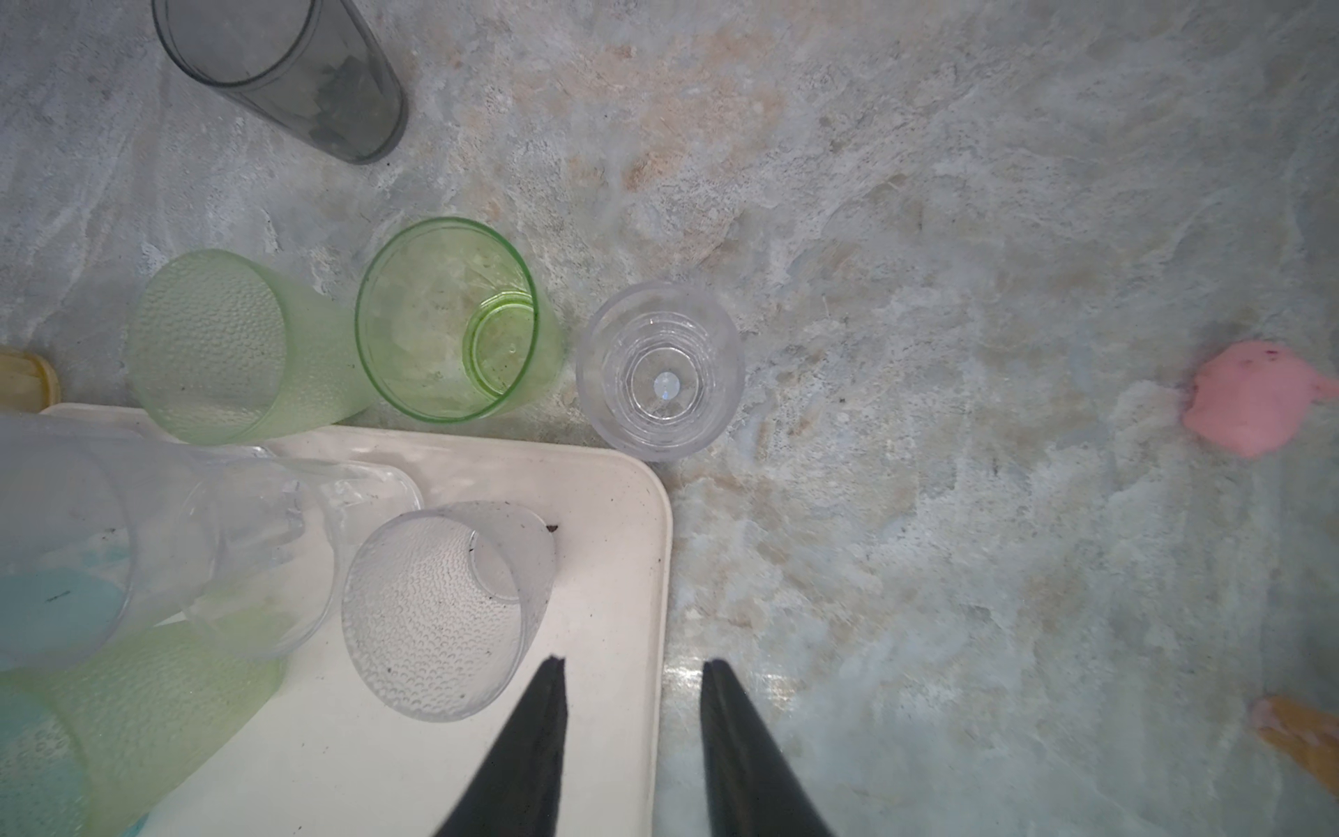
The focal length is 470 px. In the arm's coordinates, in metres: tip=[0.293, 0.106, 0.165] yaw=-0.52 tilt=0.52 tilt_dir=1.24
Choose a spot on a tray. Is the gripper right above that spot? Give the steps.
Tray: at (332, 765)
Where the gripper would land: (660, 535)
Error right in the picture: about -0.186 m
Error up in the picture: about -0.125 m
Picture right, in the arm's axes = (cos(yaw), sin(yaw)) = (cos(-0.52), sin(-0.52)) = (0.868, -0.497)
Picture up, in the arm's axes = (-sin(yaw), cos(yaw)) = (0.497, 0.868)
Move = error right * picture right + error up * picture up = -0.186 * (0.868, -0.497) + (-0.125) * (0.497, 0.868) = (-0.224, -0.016) m
New position = tip + move = (0.293, 0.106) + (-0.224, -0.016) = (0.069, 0.090) m
Length of the move = sqrt((-0.224)^2 + (-0.016)^2) = 0.225 m
Lined up (within 0.02 m)? 0.225 >= 0.02, so no
